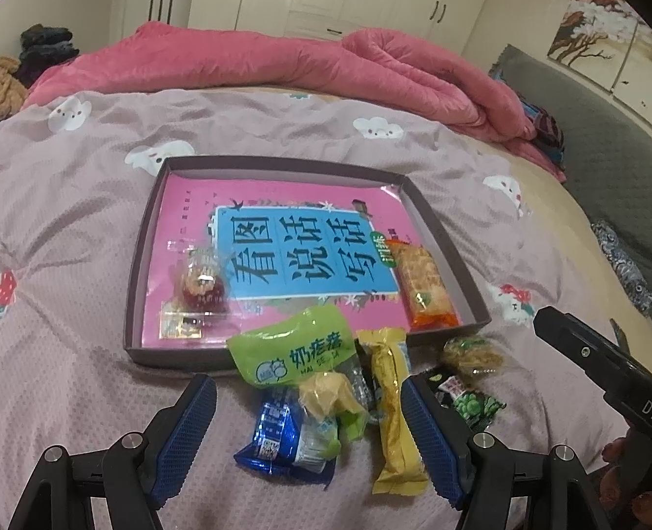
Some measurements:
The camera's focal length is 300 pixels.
From this vantage point, how far off is the point at column 373, row 153? No need to be exact. -> 44 centimetres.
Which has more distance from the camera: the point at column 504, row 343 or the point at column 425, row 168? -> The point at column 425, row 168.
Looking at this photo, what's the depth of the point at column 512, row 426? No need to be exact. -> 21 centimetres.
The point at column 424, row 135 — depth? No need to be exact. -> 53 centimetres.
